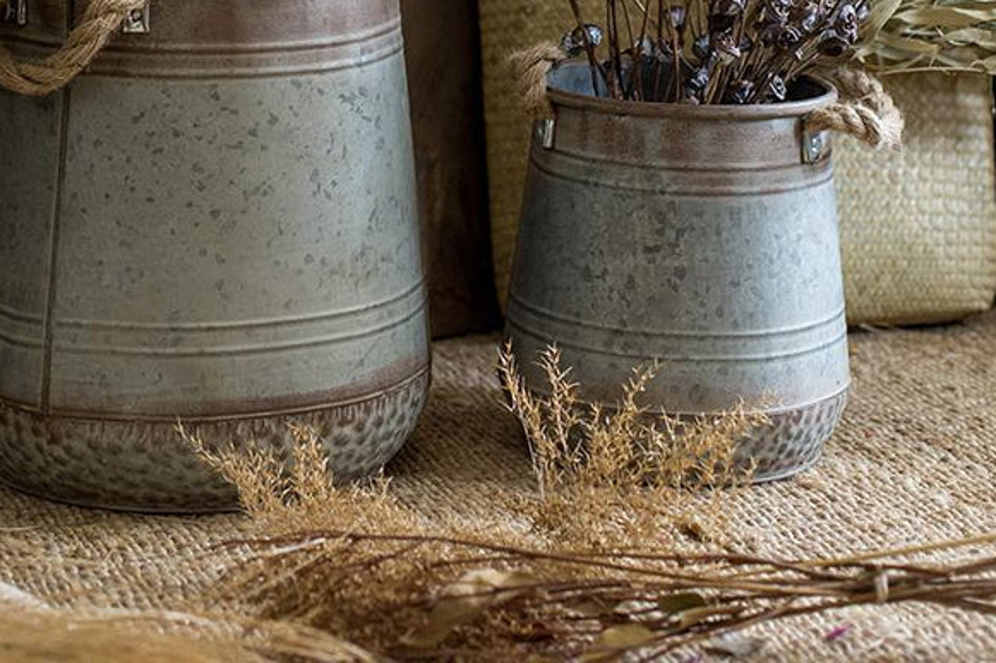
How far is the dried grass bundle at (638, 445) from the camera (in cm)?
148.5
